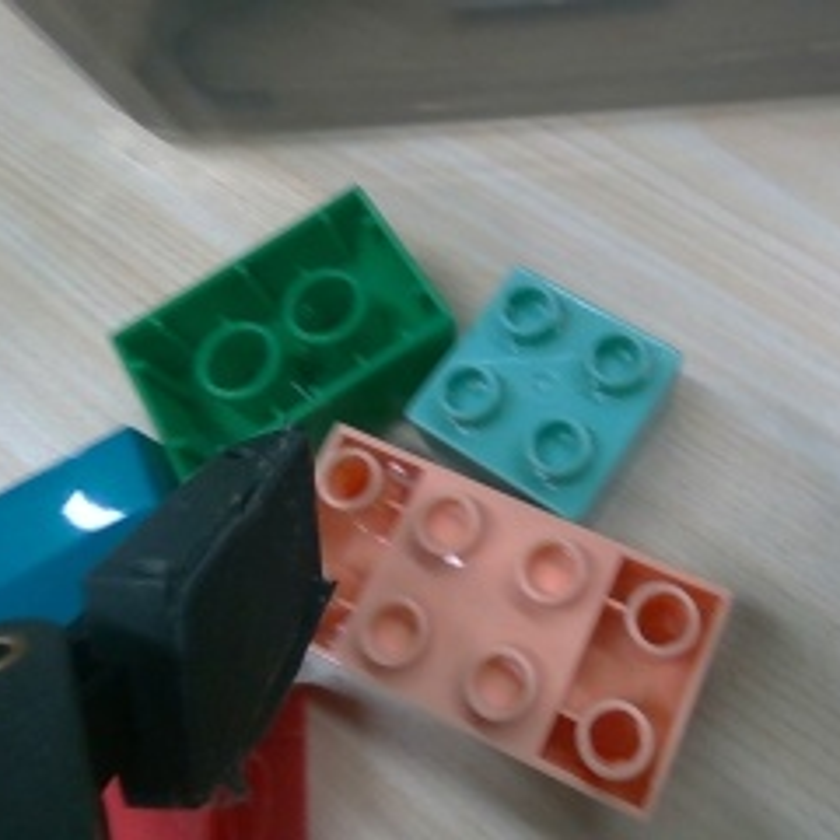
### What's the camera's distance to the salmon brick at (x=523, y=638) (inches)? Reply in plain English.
From the lens, the salmon brick at (x=523, y=638) is about 4.1 in away.

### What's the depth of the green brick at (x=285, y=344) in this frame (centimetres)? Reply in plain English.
The distance between the lens and the green brick at (x=285, y=344) is 12.6 cm.

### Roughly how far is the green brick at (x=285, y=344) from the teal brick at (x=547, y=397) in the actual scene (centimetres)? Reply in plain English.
A straight line from the green brick at (x=285, y=344) to the teal brick at (x=547, y=397) would be 4.5 cm long.

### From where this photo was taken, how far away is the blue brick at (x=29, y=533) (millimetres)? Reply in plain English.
From the viewpoint of this photo, the blue brick at (x=29, y=533) is 104 mm away.

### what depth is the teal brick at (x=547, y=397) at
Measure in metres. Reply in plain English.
The camera is separated from the teal brick at (x=547, y=397) by 0.117 m.

